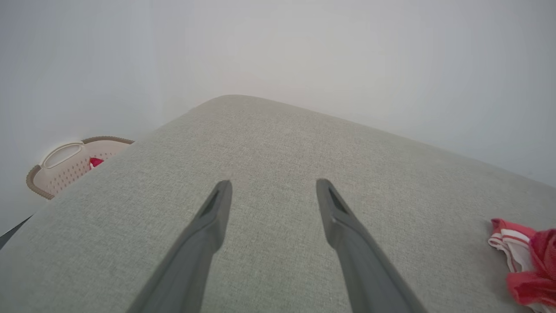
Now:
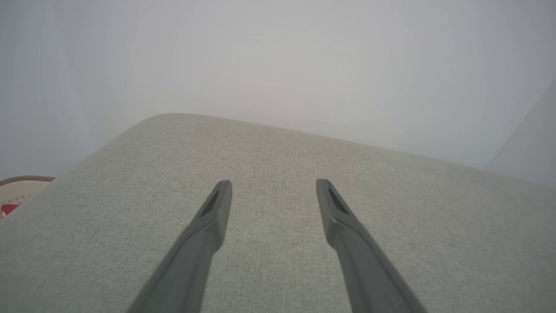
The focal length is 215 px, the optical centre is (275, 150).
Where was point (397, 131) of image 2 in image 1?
[457, 136]
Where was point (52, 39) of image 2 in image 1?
[141, 23]
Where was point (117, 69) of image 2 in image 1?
[191, 52]
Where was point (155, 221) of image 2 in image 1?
[230, 176]
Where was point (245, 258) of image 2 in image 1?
[305, 217]
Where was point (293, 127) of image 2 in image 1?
[345, 119]
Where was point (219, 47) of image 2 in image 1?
[283, 36]
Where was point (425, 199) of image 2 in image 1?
[484, 199]
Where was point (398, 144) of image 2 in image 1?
[456, 149]
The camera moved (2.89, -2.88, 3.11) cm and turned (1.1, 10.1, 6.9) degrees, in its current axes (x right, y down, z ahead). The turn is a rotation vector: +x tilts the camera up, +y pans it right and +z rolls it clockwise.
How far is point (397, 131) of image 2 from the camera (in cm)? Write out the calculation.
In image 1: (457, 136)
Lens distortion: too large to triangulate
Estimated depth ≈ 66.3 cm
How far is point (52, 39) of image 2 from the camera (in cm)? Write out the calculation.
In image 1: (141, 23)
Lens distortion: too large to triangulate
Estimated depth ≈ 55.5 cm
